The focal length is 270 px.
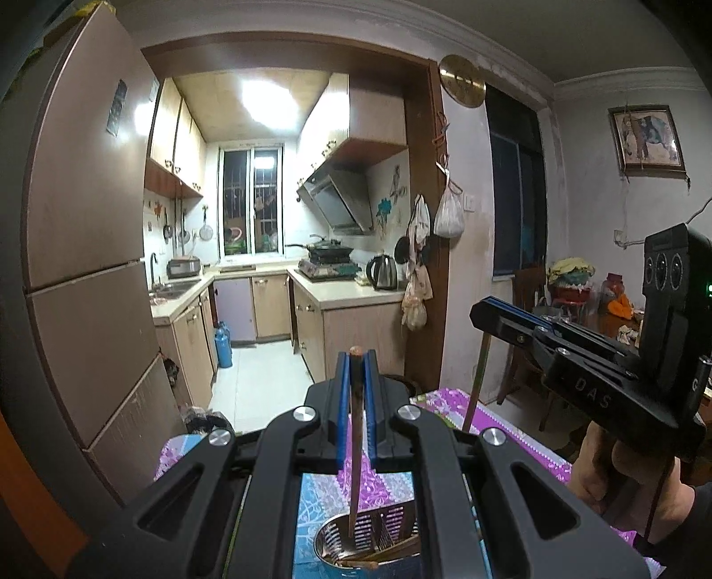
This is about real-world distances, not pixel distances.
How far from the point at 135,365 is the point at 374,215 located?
1795mm

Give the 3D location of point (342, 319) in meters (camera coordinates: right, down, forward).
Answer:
(-0.078, 0.130, 1.458)

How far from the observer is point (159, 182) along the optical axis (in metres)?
1.598

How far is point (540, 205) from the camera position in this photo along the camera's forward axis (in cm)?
169.1

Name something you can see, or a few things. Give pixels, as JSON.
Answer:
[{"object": "perforated metal utensil holder", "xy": [370, 541]}, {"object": "brown chopstick", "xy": [355, 441]}]

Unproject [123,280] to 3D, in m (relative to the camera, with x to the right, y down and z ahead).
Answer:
(-0.681, -0.043, 0.578)

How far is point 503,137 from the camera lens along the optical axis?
1406 millimetres

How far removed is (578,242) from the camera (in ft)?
5.332

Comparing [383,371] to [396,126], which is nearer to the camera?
[396,126]

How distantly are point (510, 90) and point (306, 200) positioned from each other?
2415 mm

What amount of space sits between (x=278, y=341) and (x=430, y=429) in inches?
116.44

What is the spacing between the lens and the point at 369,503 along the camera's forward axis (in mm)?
349

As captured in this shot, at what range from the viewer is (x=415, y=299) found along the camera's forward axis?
137.0 centimetres

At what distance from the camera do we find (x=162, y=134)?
1.152 meters

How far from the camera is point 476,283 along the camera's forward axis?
1396 mm

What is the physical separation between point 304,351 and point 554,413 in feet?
6.585

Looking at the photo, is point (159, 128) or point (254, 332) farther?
point (254, 332)

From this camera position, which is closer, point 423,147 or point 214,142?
point 423,147
